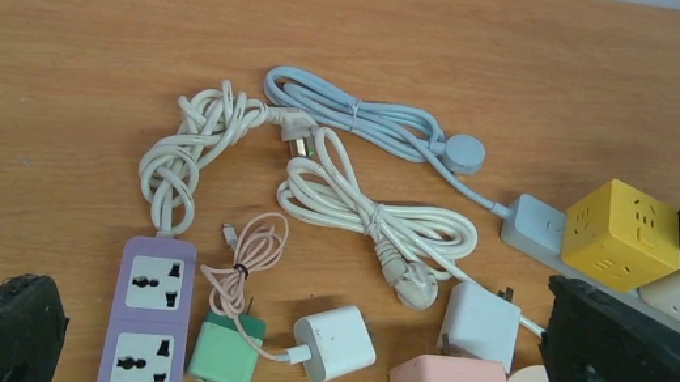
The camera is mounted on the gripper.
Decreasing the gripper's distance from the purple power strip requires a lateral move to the left.
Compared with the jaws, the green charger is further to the left in the image.
